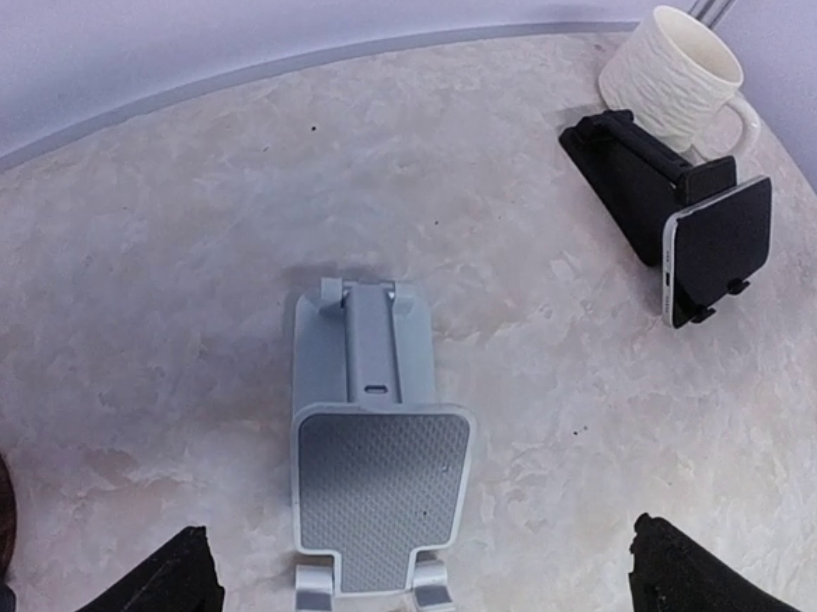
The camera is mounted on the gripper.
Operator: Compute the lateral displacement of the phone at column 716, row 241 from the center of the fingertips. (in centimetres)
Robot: right: 18 cm
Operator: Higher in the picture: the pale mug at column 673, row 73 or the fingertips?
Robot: the pale mug at column 673, row 73
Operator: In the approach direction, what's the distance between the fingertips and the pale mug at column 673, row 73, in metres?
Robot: 0.28 m
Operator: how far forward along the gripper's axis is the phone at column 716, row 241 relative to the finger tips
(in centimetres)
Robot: 19 cm
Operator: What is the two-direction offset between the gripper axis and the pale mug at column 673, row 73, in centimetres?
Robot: right: 18 cm, up: 11 cm
